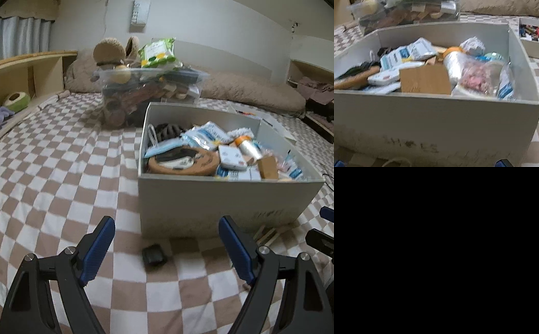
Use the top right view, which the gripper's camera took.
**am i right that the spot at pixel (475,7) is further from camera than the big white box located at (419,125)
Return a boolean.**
True

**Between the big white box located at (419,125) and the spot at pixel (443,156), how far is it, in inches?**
Approximately 1.9 in

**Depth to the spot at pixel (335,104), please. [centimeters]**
Approximately 17.4 cm

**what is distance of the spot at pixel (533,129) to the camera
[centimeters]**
Approximately 12.3 cm

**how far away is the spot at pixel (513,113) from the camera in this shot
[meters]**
Approximately 0.122 m

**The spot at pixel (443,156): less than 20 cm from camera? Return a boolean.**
True

